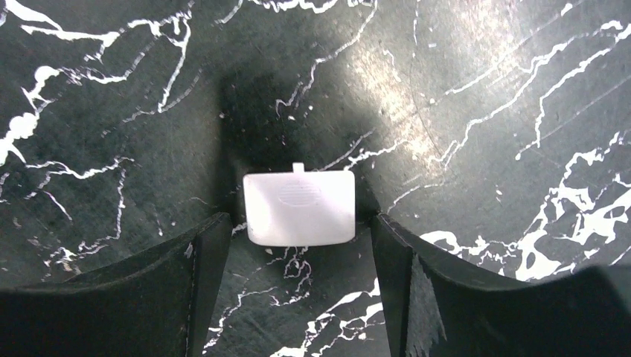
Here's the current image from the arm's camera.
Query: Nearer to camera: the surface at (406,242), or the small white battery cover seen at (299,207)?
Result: the surface at (406,242)
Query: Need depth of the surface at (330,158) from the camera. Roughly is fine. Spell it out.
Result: fourteen centimetres
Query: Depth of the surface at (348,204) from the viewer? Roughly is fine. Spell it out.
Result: fourteen centimetres
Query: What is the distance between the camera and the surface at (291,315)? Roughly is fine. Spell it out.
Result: seventeen centimetres
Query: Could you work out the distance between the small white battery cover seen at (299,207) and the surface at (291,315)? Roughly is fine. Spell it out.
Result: seven centimetres
